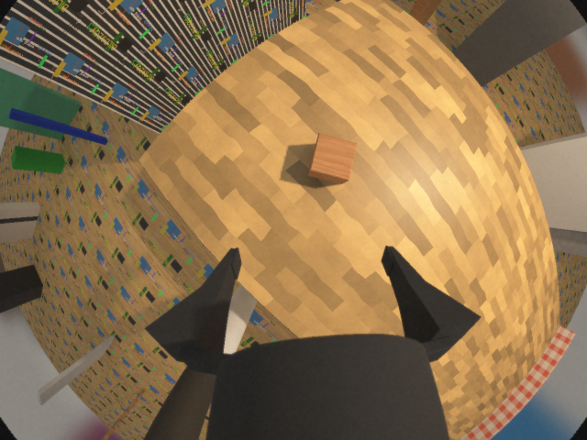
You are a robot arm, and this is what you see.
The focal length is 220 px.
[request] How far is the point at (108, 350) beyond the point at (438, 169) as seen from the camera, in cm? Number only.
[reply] 89.7
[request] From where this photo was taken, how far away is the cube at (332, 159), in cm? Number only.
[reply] 29.0
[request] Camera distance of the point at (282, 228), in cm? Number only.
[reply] 35.3
